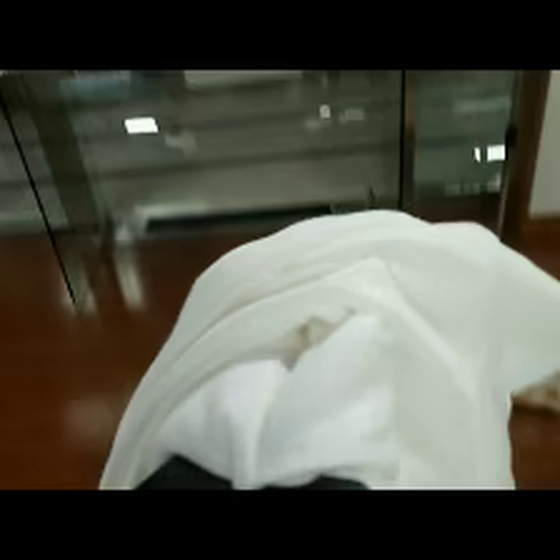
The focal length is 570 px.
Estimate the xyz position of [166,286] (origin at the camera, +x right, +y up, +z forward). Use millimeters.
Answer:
(-282, 95, 2108)

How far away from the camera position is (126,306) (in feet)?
6.69

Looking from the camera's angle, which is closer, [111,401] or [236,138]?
[111,401]

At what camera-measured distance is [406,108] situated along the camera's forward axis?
223.9 centimetres

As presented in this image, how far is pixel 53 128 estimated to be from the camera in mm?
2115

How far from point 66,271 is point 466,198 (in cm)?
166.0

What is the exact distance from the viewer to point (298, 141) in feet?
7.73

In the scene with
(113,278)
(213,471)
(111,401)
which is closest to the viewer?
(213,471)

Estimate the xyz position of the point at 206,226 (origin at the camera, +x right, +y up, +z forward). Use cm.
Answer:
(-15.3, 35.8, 239.3)

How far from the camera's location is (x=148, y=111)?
226.0 centimetres

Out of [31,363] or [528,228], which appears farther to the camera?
[528,228]

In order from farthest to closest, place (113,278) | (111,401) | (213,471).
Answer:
(113,278)
(111,401)
(213,471)

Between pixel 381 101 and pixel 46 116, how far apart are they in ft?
4.18

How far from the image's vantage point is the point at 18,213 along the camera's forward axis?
7.756 ft

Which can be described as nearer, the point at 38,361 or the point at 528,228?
the point at 38,361

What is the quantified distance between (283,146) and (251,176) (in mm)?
182

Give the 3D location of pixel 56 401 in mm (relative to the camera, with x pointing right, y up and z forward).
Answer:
(-553, -265, 1698)

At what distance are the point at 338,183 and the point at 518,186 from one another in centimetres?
72.6

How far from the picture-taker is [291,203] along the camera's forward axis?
98.31 inches

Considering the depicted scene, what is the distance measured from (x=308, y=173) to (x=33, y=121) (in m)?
1.10

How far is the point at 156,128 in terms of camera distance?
2.29 m

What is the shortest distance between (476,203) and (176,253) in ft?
4.15

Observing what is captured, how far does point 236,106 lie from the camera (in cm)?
227.5
